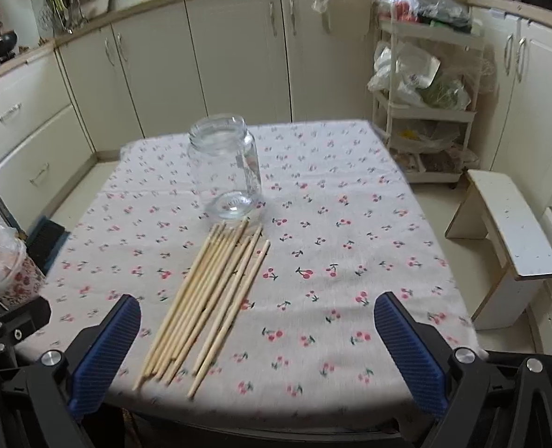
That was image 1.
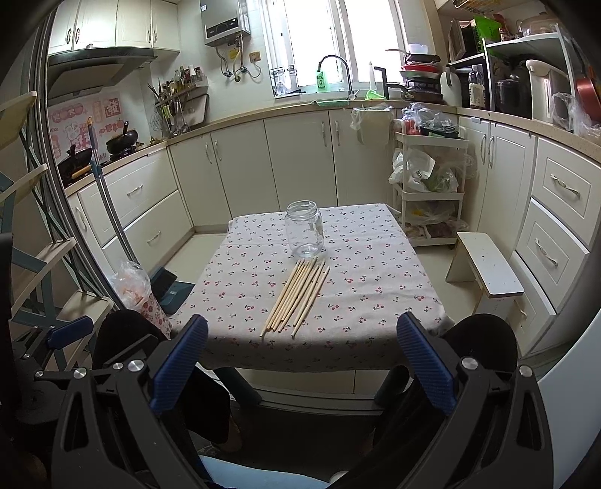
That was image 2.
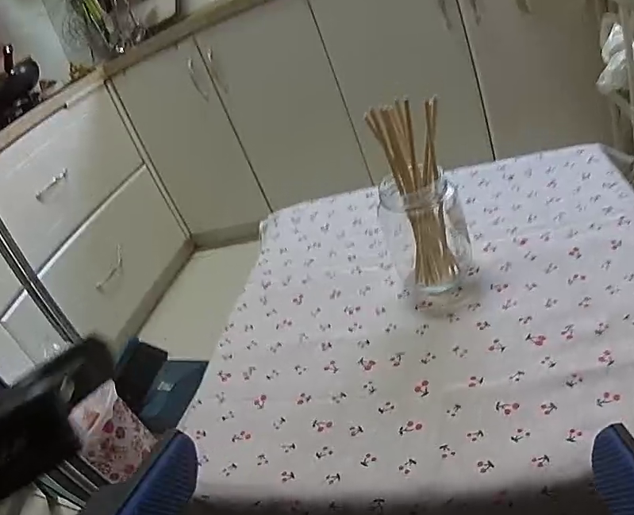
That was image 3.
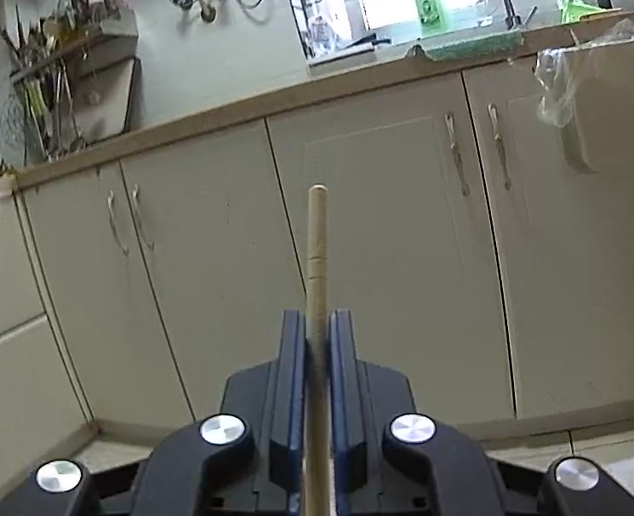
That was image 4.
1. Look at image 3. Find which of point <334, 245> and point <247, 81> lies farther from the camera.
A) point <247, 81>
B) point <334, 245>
A
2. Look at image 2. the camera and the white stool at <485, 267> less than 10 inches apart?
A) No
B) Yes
A
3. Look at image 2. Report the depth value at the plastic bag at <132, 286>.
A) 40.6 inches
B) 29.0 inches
B
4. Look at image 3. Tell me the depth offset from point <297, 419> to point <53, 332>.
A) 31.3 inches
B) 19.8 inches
A
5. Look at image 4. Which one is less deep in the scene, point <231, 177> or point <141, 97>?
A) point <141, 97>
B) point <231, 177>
B
